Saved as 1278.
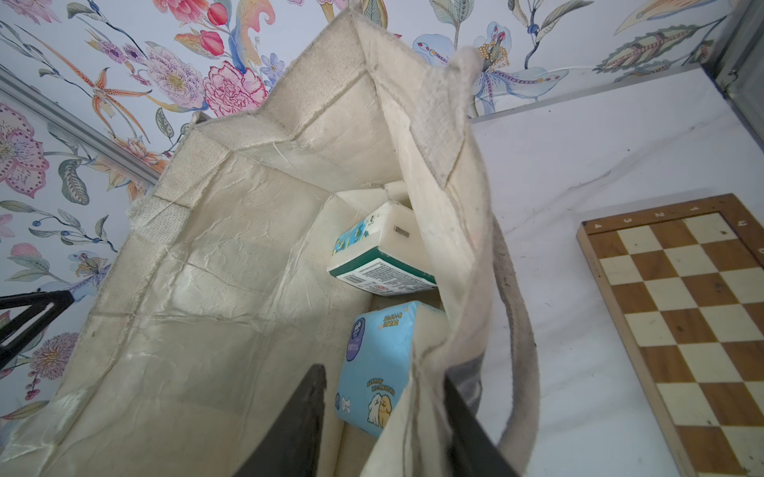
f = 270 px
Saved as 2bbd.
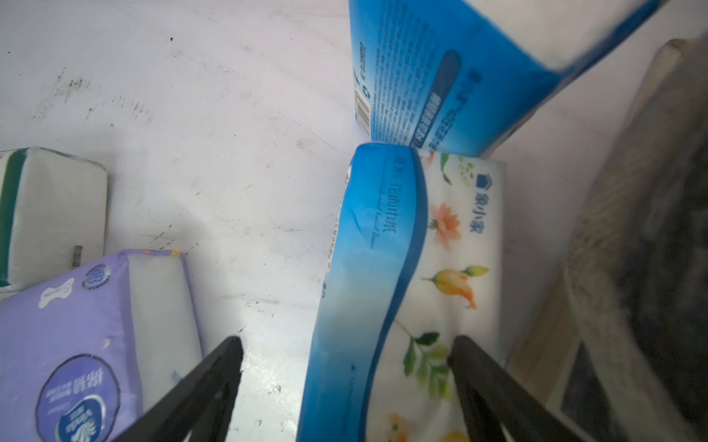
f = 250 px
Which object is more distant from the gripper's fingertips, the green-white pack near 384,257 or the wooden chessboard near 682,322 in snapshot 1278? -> the wooden chessboard
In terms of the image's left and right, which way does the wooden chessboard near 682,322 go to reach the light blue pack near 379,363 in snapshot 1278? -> left
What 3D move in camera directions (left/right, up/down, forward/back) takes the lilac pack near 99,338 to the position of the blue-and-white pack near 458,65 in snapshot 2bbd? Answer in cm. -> 16.8 centimeters to the right; 10.7 centimeters up; 5.4 centimeters back
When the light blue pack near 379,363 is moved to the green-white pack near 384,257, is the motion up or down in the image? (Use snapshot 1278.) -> up
